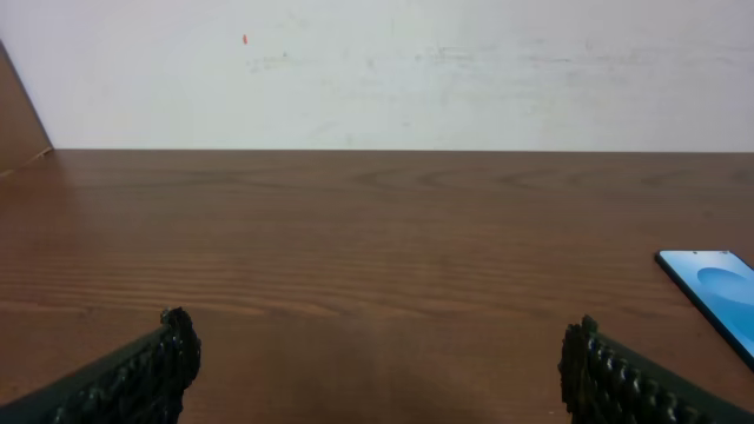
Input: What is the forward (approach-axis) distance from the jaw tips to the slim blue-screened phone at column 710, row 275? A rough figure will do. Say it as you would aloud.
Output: Twenty-two centimetres
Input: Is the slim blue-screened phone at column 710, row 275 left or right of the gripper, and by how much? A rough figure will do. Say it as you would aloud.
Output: Thirty-one centimetres right
